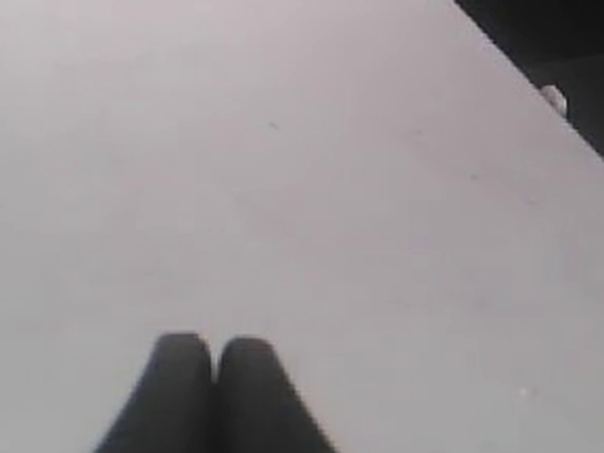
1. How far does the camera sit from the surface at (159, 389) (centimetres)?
10.2 cm.
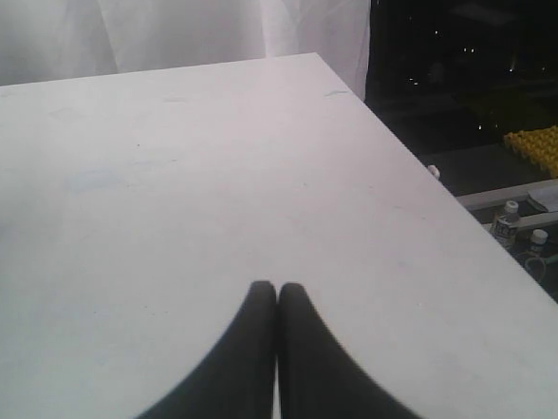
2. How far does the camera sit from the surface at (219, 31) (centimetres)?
75.8 cm.
